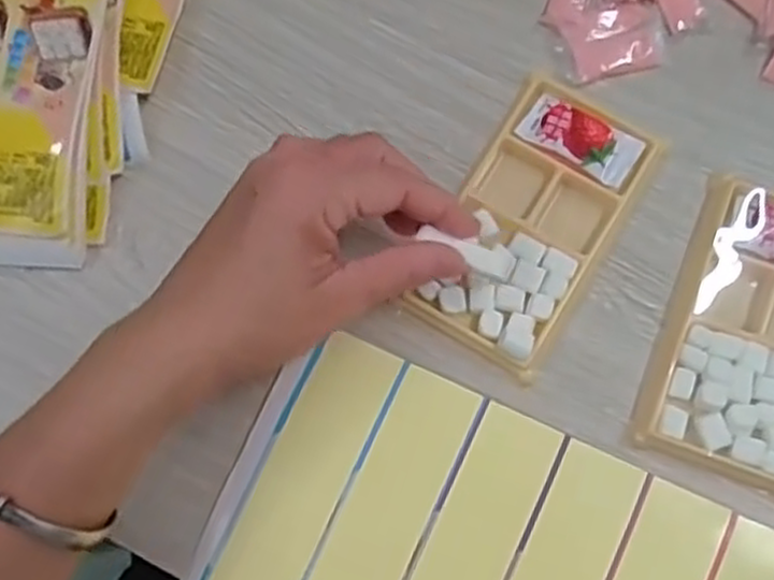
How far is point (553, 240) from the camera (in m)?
0.372
